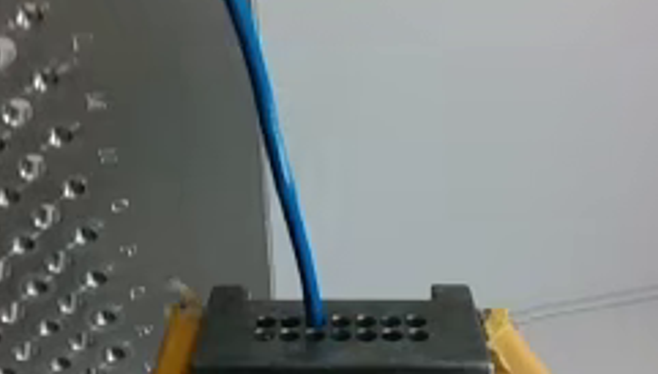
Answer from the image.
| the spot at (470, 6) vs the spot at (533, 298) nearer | the spot at (470, 6) |
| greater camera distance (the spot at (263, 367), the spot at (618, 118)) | the spot at (618, 118) |
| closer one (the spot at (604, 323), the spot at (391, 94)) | the spot at (391, 94) |
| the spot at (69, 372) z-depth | 31.3 cm |
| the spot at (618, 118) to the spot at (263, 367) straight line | 115.7 cm |
